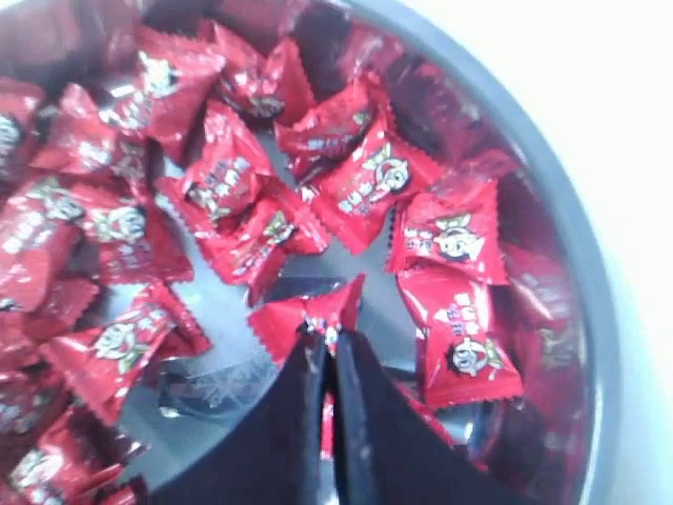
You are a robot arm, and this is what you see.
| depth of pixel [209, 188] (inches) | 6 |
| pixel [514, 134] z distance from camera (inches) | 6 |
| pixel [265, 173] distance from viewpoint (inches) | 6 |
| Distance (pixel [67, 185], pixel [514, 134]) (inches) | 5 |
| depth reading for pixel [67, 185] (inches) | 6 |
